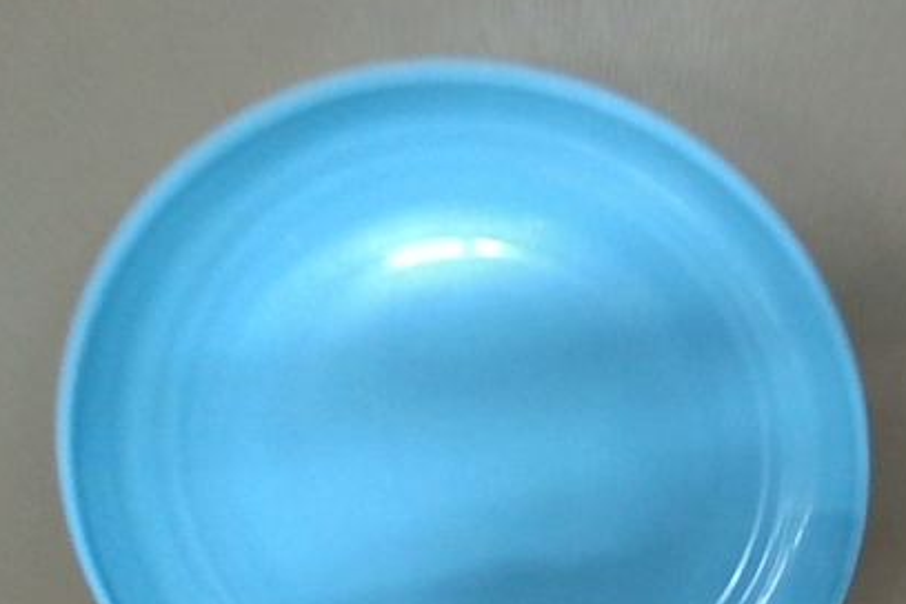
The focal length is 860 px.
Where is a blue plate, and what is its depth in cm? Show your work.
Pixel: (465, 391)
Endpoints: (58, 439), (864, 422)
Span in the image = sqrt((864 - 58)^2 + (439 - 422)^2) = 806 px
Actual span: about 19.3 cm
Depth = focal length * actual span / span in the image = 860 * 19.3 / 806 = 20.6 cm
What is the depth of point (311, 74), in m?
0.21
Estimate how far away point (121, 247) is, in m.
0.20
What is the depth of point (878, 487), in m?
0.23
